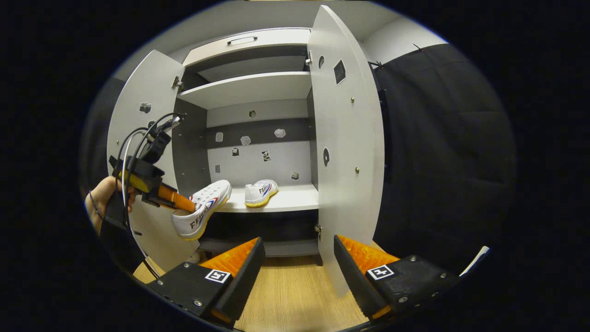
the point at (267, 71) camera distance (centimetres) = 55.9
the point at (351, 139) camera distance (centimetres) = 17.6
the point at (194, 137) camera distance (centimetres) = 51.8
